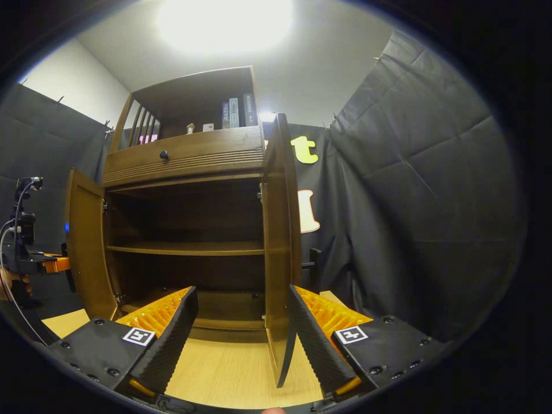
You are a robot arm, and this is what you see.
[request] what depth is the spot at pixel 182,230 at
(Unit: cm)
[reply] 74.5
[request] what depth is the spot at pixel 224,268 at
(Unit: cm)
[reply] 74.6
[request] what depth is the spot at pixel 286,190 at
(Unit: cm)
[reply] 17.9
